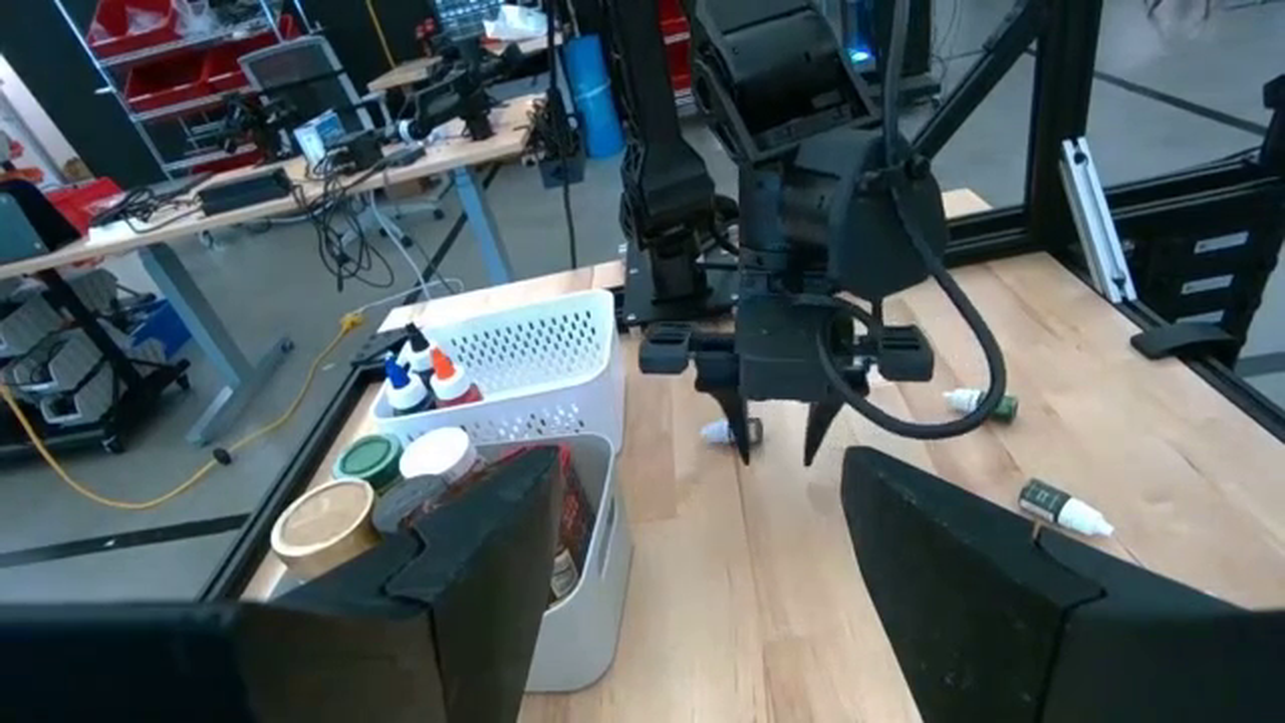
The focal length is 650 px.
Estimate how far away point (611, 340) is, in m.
0.537
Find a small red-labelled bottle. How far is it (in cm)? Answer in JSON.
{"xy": [456, 392], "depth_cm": 49.6}
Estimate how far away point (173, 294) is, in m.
2.443
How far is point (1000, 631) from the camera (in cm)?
6.6
